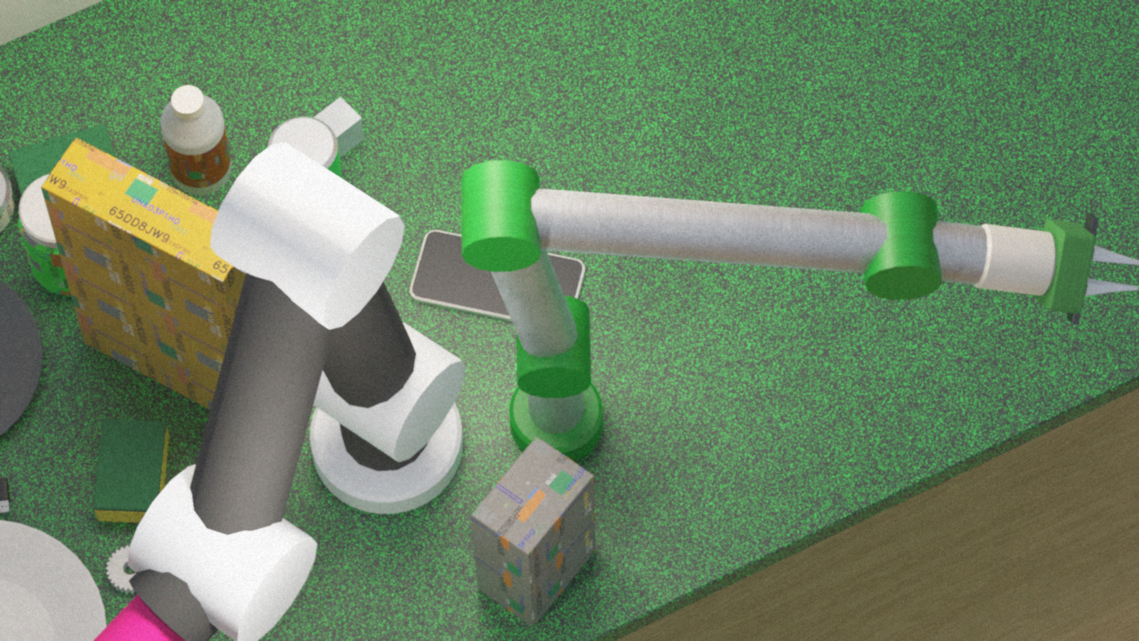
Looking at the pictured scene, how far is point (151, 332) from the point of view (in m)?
3.764

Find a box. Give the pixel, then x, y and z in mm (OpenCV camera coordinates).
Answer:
[534,531], at (-31, 187, 3610)

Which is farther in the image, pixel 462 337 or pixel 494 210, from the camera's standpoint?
pixel 462 337

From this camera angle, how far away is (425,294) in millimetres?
3899

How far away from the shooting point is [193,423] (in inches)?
151.66

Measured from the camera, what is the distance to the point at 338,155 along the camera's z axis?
151.67 inches

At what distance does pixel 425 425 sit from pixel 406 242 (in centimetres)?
29.3

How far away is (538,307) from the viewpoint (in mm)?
3566

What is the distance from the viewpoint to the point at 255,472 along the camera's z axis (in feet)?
11.026

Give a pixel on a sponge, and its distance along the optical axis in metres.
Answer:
(130, 468), 3.797 metres

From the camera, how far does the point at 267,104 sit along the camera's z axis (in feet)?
13.129

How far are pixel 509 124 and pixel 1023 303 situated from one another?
531 millimetres

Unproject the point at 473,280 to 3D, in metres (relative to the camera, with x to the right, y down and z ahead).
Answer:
(-0.092, -0.039, 3.905)

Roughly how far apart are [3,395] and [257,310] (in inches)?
23.88

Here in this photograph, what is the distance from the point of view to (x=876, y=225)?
11.531 feet

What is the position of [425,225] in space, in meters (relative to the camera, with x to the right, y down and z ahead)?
(-0.139, -0.092, 3.941)

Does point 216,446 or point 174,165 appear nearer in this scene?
point 216,446

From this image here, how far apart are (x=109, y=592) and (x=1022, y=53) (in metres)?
1.041

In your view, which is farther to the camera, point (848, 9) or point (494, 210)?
point (848, 9)
